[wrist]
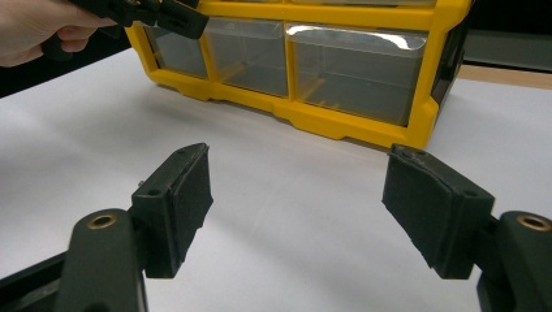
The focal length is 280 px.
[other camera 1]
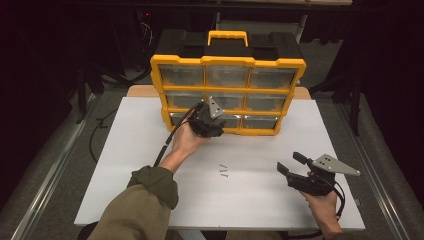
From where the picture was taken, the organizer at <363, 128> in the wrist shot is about 25 centimetres away.
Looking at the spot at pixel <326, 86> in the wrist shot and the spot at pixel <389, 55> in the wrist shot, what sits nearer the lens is the spot at pixel <389, 55> in the wrist shot.
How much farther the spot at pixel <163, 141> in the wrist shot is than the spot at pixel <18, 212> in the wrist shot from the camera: 7 centimetres.
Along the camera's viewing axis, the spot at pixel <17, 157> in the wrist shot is 31 centimetres out.
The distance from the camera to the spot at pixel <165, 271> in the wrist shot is 7 centimetres.
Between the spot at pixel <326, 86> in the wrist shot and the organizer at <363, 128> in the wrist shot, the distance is 5 centimetres.
